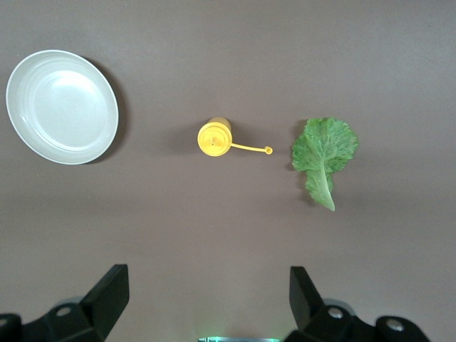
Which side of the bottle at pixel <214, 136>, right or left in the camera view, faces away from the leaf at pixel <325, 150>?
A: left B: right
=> A
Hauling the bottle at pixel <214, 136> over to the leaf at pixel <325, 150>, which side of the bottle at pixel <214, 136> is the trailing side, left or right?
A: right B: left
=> B
